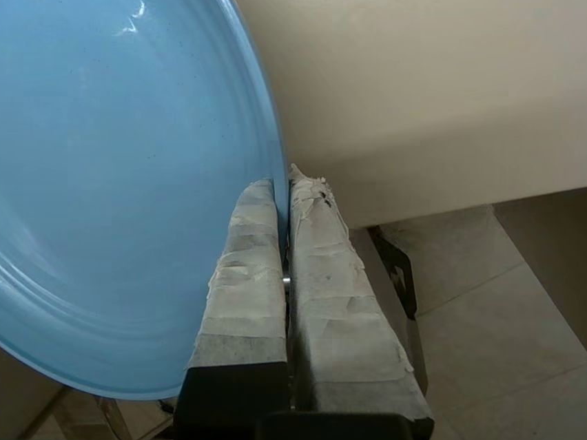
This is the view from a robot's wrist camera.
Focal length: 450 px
Q: whats closer to the camera the surface at (455, 82) or the surface at (470, 228)
A: surface at (455, 82)
Q: whats closer to the camera the surface at (579, 152) or the surface at (463, 357)
A: surface at (579, 152)
Q: whats closer to the camera the surface at (573, 416) or the surface at (460, 197)
A: surface at (460, 197)
Q: How far does the surface at (455, 82) sit from the surface at (579, 152) in centimeters?
A: 5.6
